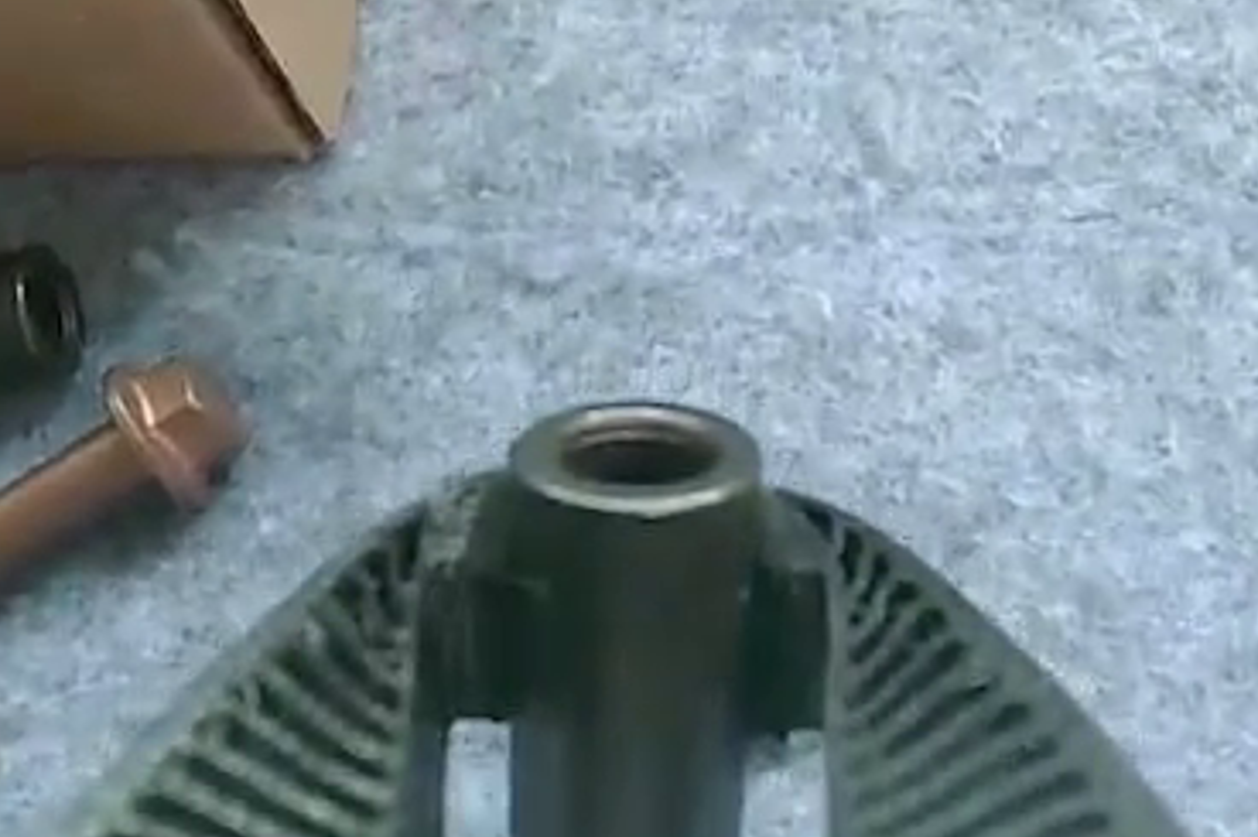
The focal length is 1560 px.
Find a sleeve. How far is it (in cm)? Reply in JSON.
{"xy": [620, 650], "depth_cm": 10.9}
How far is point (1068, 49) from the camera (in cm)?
23.1
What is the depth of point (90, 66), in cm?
19.6
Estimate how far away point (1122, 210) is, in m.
0.218
